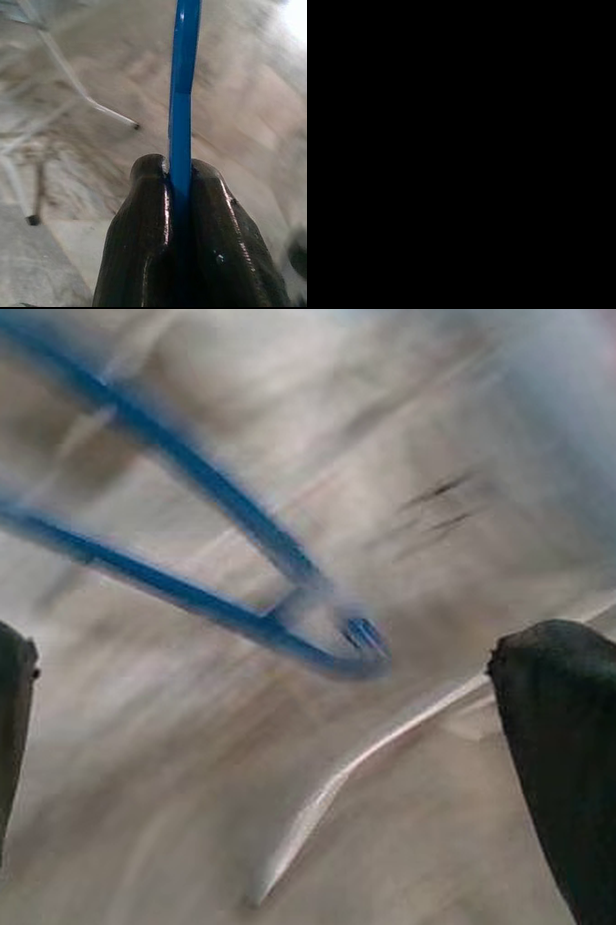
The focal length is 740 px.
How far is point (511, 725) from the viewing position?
0.10m

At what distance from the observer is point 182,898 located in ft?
2.75

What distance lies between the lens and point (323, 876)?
93.8cm

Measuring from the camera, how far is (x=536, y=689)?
95 millimetres

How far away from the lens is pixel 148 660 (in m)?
0.96

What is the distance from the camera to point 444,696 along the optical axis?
846 millimetres

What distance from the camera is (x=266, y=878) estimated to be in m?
0.87

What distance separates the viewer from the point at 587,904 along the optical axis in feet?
0.28

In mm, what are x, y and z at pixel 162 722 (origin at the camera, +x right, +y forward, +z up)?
(-186, 927, -134)

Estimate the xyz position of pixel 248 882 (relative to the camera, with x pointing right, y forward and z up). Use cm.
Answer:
(-7.3, 88.5, -32.2)

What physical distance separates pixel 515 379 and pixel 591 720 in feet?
1.10

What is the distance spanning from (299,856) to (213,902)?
0.428 ft

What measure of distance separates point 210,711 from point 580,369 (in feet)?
2.29

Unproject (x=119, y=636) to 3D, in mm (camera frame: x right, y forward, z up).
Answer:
(-249, 953, -26)

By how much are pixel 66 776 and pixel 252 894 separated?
0.27 m

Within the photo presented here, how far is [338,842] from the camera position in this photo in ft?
3.20
